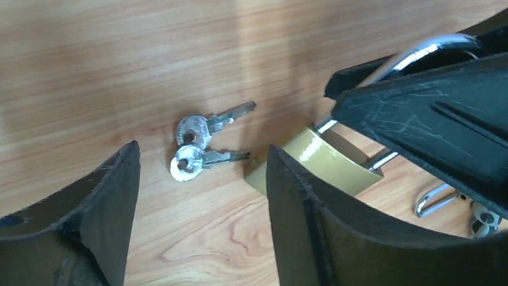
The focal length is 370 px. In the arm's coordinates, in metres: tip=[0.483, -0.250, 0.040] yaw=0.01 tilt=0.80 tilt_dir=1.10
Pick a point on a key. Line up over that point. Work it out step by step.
Key: at (196, 130)
Where the gripper would land: (183, 139)
Gap right in the picture ≈ 0.006 m
Gap up in the picture ≈ 0.004 m
Picture right, in the arm's axes = (cos(yaw), sin(yaw)) = (cos(0.01), sin(0.01)) = (1.000, 0.010)
Picture up, in the arm's axes = (-sin(yaw), cos(yaw)) = (-0.010, 1.000)
Move = gap right × picture right + gap up × picture up = 0.006 × (1.000, 0.010) + 0.004 × (-0.010, 1.000) = (0.006, 0.004) m
Goal = tip + move = (0.483, -0.250) + (0.006, 0.004) = (0.489, -0.246) m
Distance to move = √(0.006² + 0.004²) = 0.007 m
Lined up to begin with (within 0.02 m)? 0.007 < 0.02, so yes
